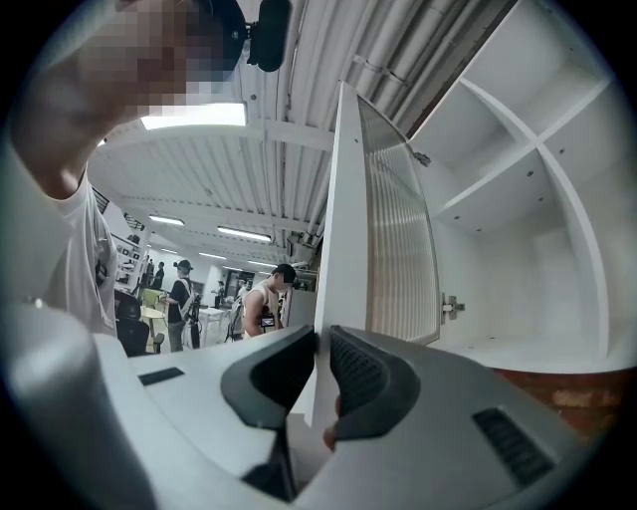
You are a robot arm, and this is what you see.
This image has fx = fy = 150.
<question>Which is the far one, pixel (x=302, y=279) or the cabinet door at pixel (x=338, y=248)?</question>
<answer>Pixel (x=302, y=279)</answer>
<question>Which is the far one, pixel (x=226, y=192) or pixel (x=250, y=273)?</question>
<answer>Pixel (x=250, y=273)</answer>
<question>Which is the far one, pixel (x=251, y=343) or pixel (x=209, y=270)?</question>
<answer>Pixel (x=209, y=270)</answer>
<question>Which is the far one, pixel (x=284, y=234) or pixel (x=303, y=207)?</question>
<answer>Pixel (x=284, y=234)</answer>
